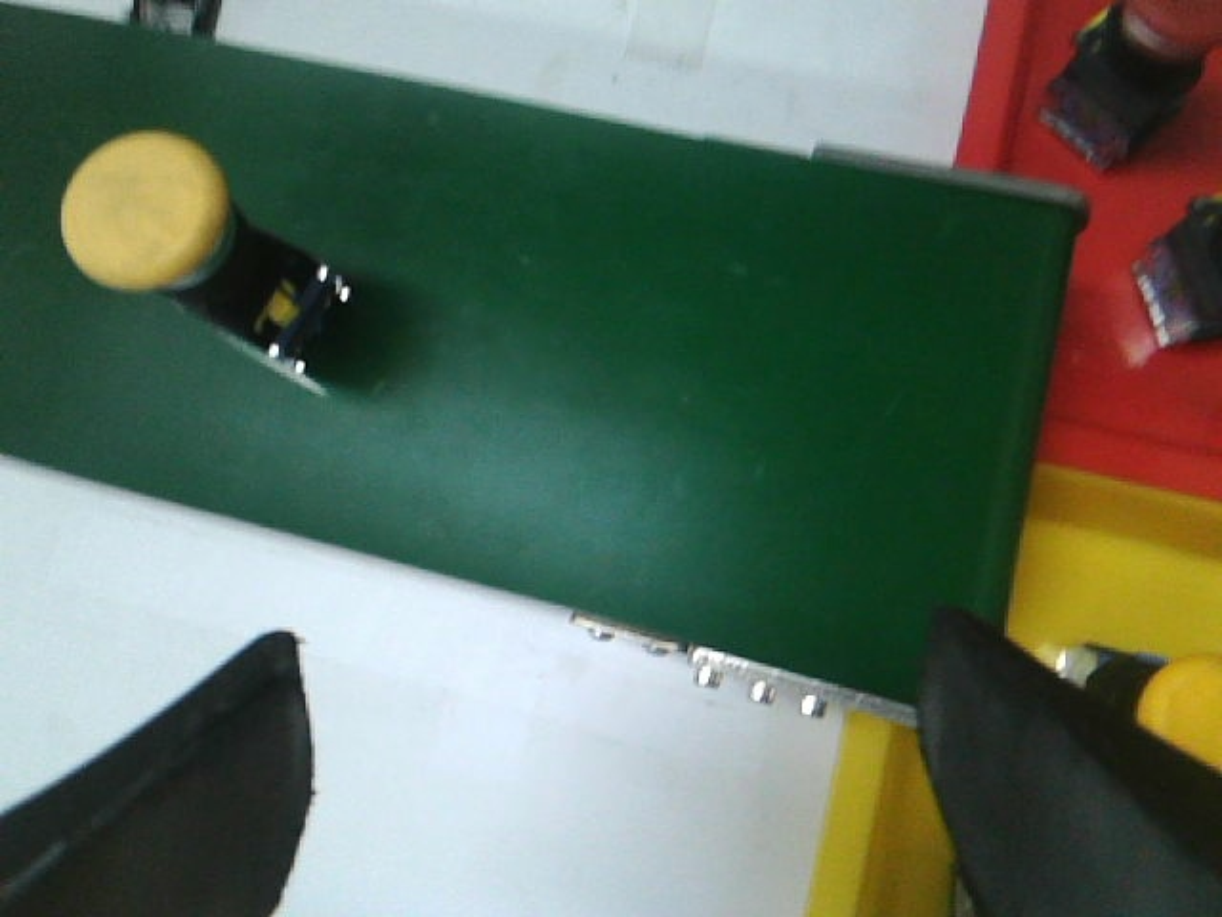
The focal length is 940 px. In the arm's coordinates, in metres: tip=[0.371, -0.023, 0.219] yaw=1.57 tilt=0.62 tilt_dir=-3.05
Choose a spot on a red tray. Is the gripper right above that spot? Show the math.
Red tray: pixel (1135, 409)
Where the gripper would land: (667, 685)
Error right in the image: about 0.160 m
Error up in the image: about 0.087 m
Image right, in the arm's axes = (cos(yaw), sin(yaw)) = (cos(1.57), sin(1.57)) = (0.001, 1.000)
Image up, in the arm's axes = (-sin(yaw), cos(yaw)) = (-1.000, 0.001)
Move = error right * image right + error up * image up = 0.160 * (0.001, 1.000) + 0.087 * (-1.000, 0.001) = (-0.087, 0.160) m
New position = tip + move = (0.371, -0.023) + (-0.087, 0.160) = (0.284, 0.137) m
Distance to move = sqrt((-0.087)^2 + 0.160^2) = 0.182 m
Lined up (within 0.02 m)? 0.182 >= 0.02, so no
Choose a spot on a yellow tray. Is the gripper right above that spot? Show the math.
Yellow tray: pixel (1117, 558)
Where the gripper would land: (667, 685)
Error right in the image: about 0.148 m
Error up in the image: about 0.038 m
Image right, in the arm's axes = (cos(yaw), sin(yaw)) = (cos(1.57), sin(1.57)) = (0.001, 1.000)
Image up, in the arm's axes = (-sin(yaw), cos(yaw)) = (-1.000, 0.001)
Move = error right * image right + error up * image up = 0.148 * (0.001, 1.000) + 0.038 * (-1.000, 0.001) = (-0.038, 0.148) m
New position = tip + move = (0.371, -0.023) + (-0.038, 0.148) = (0.333, 0.125) m
Distance to move = sqrt((-0.038)^2 + 0.148^2) = 0.153 m
Lined up (within 0.02 m)? 0.153 >= 0.02, so no
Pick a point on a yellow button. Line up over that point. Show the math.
Yellow button: pixel (146, 199)
Where the gripper would land: (667, 685)
Error right in the image: about -0.106 m
Error up in the image: about 0.105 m
Image right, in the arm's axes = (cos(yaw), sin(yaw)) = (cos(1.57), sin(1.57)) = (0.001, 1.000)
Image up, in the arm's axes = (-sin(yaw), cos(yaw)) = (-1.000, 0.001)
Move = error right * image right + error up * image up = -0.106 * (0.001, 1.000) + 0.105 * (-1.000, 0.001) = (-0.105, -0.106) m
New position = tip + move = (0.371, -0.023) + (-0.105, -0.106) = (0.266, -0.129) m
Distance to move = sqrt((-0.105)^2 + (-0.106)^2) = 0.149 m
Lined up before moving (within 0.02 m)? 0.149 >= 0.02, so no
